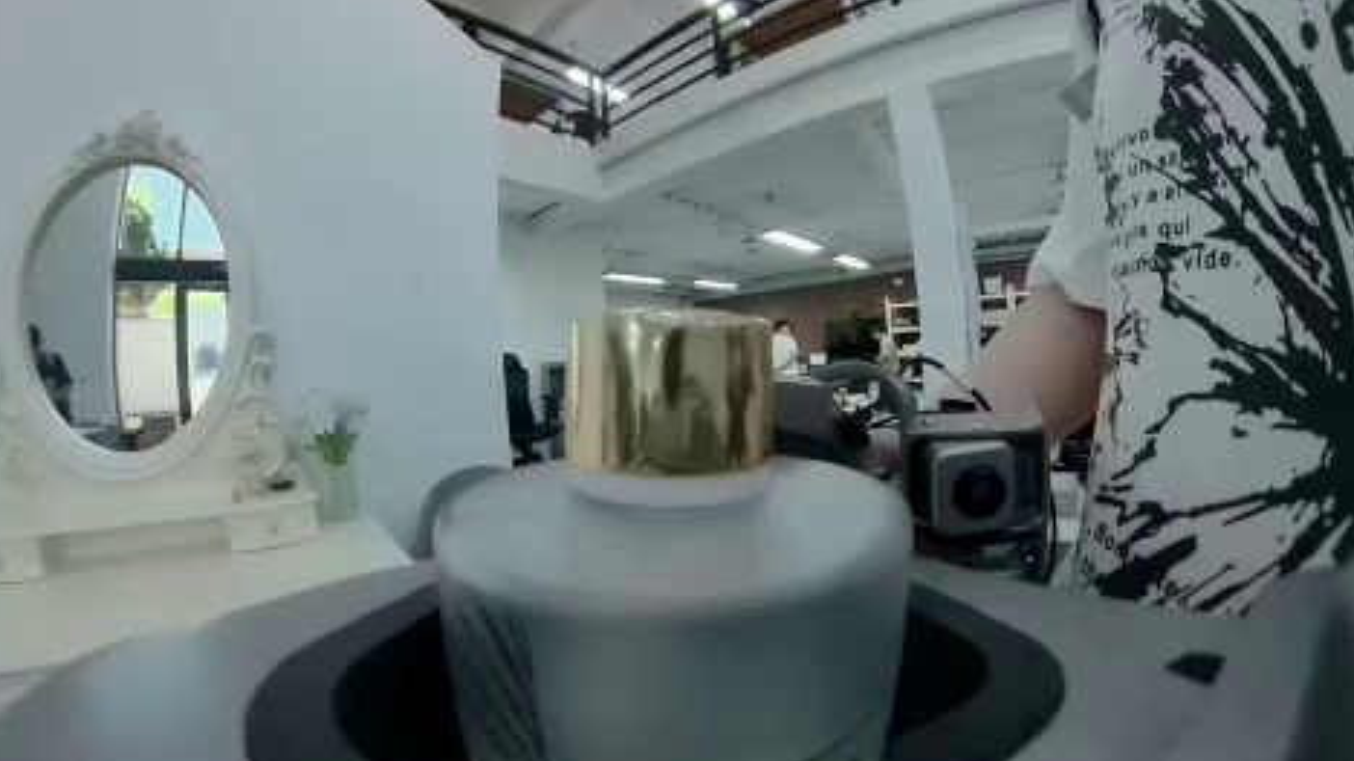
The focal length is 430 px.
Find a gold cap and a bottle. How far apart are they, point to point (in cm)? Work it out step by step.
Gold cap: at (666, 389), depth ≈ 6.7 cm
Bottle: at (675, 611), depth ≈ 5.0 cm
Gap in the image plane ≈ 2.7 cm
Depth gap = 6.7 - 5.0 = 1.7 cm
Distance = sqrt(gap in the image plane^2 + depth gap^2) = sqrt(2.7^2 + 1.7^2) = 3.2 cm
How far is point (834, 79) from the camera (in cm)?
212.2
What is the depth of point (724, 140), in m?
2.69
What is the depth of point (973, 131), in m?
2.31
